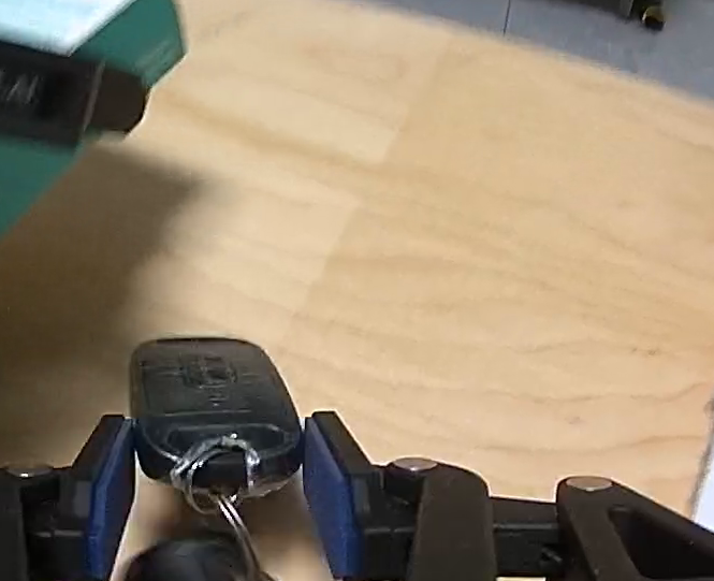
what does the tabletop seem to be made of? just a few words light-coloured wood
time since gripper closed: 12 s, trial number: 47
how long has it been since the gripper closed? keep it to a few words 12 seconds
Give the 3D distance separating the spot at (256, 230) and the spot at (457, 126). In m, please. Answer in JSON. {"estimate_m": 0.097}
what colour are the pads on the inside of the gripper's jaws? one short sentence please the pads are dark blue.
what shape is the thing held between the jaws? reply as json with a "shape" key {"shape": "rounded rectangle"}
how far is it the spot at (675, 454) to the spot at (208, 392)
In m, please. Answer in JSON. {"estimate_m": 0.139}
